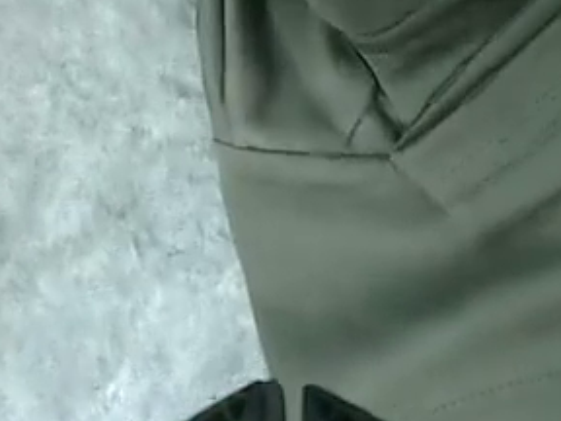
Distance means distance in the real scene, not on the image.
measured distance pixel (123, 322) to pixel (170, 414): 1.1 inches
3D dist pixel (503, 112) to pixel (546, 117): 0.4 inches
sensor-to-pixel (445, 340) distance: 8.2 inches
distance camera to pixel (503, 112): 7.4 inches
pixel (318, 45) camera distance: 7.7 inches
